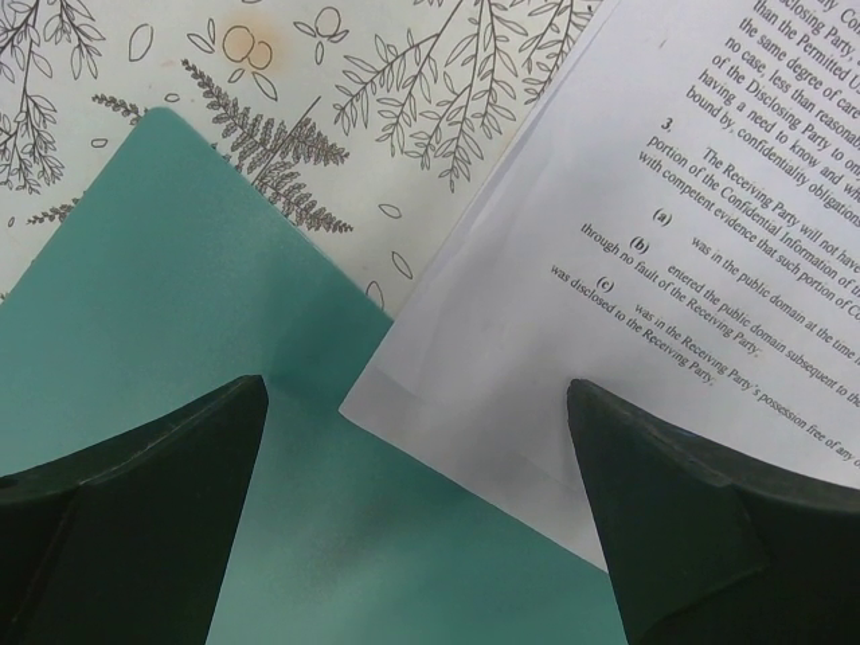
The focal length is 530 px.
Is the gripper more to the left than the thin teal-green folder is? Write 1 for yes and 0 for no.
=> 0
Looking at the gripper, is the sheet at pixel <661, 251> off to its left or its right?
=> Easy: right.
What forward distance along the gripper's pointing direction separates the fingertips from the sheet at pixel <661, 251>?
=> 0.8 in ahead.
From the tips of the fingers, how far forward along the approach axis is the thin teal-green folder?
=> It's 1.0 in.
